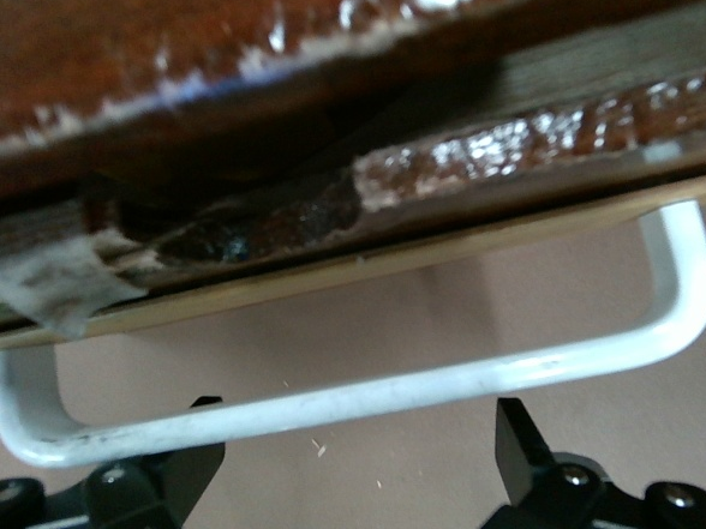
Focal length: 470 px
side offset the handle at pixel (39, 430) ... Left: 0.079 metres.
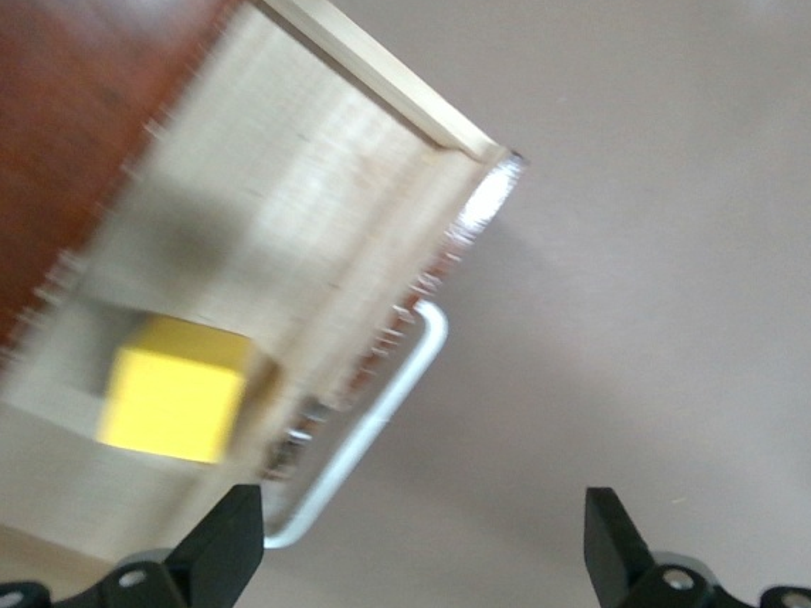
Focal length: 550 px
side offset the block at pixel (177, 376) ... Left: 0.113 metres.
